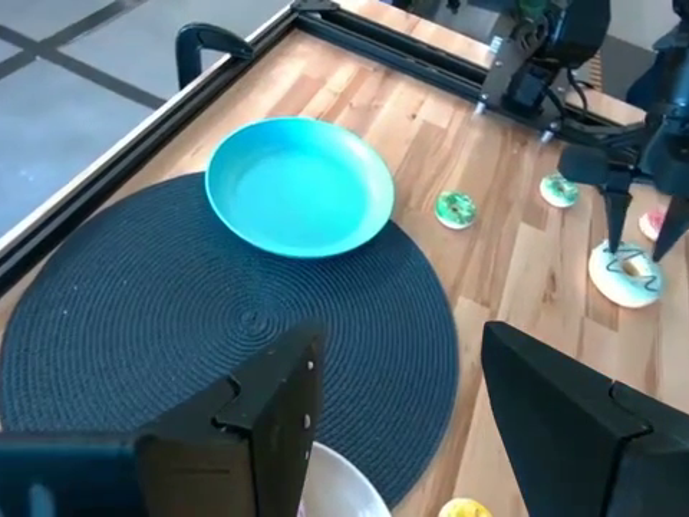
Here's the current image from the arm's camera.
- Judging from the image, how far is the surface at (359, 302) from the surface at (43, 174), in mm? Answer in JSON.
- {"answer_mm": 1550}
- In the actual world, the surface at (450, 398) is how far from the surface at (272, 121), in mm? Answer in JSON.
- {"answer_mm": 369}
- Work out how far the surface at (681, 76) is from the camera's viewpoint. Give it in mm. Answer in JSON.
- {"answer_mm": 387}
- How far does the surface at (498, 56) sit from the surface at (681, 76), in mm? Answer in JSON.
- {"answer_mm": 398}
- Give me the depth of the surface at (43, 174). Give it in mm. Answer in JSON.
- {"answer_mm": 1592}
- Distance of the surface at (359, 302) from the lens, in mm? Answer in JSON.
- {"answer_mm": 464}
